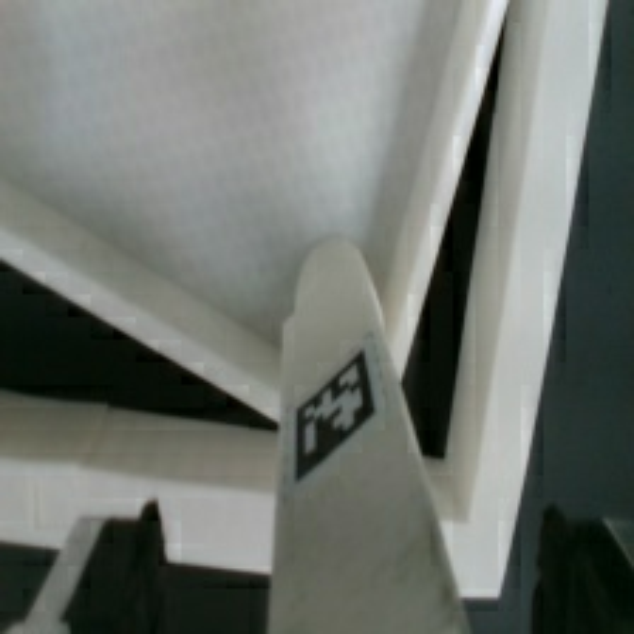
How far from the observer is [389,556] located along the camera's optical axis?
0.07m

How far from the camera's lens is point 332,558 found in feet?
0.26

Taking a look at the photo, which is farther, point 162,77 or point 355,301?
point 162,77

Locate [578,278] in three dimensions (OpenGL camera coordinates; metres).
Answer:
(0.114, 0.008, -0.198)

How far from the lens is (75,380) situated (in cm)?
18.8

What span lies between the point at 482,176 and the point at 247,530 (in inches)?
4.93

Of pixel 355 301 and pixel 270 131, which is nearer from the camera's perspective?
pixel 355 301

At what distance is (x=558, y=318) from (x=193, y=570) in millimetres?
179

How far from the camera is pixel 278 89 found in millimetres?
172

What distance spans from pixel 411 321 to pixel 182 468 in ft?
0.31

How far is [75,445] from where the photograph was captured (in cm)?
17.2

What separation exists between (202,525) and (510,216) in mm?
133

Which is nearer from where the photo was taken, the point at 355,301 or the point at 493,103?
the point at 355,301

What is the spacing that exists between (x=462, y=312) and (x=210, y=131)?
114mm

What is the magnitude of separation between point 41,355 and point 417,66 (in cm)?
16.6

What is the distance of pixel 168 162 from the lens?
0.17m

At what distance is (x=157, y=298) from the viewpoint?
17.8 centimetres

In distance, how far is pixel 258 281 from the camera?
0.607 feet

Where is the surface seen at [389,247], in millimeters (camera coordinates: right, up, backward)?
(28, 15, -186)

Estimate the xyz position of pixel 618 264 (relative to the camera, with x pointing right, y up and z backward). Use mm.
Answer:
(131, 12, -198)

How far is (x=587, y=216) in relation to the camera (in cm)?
19.3
